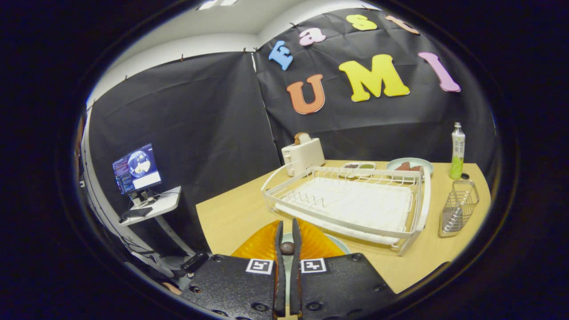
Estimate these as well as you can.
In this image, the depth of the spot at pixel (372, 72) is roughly 51.5 centimeters.
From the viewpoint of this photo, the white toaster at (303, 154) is 64.9 centimeters away.
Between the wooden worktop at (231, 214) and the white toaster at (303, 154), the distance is 41.9 centimeters.
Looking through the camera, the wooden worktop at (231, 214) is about 45.7 centimeters away.
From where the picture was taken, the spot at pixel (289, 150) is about 65.9 centimeters away.
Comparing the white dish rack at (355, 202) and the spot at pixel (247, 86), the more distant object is the spot at pixel (247, 86).
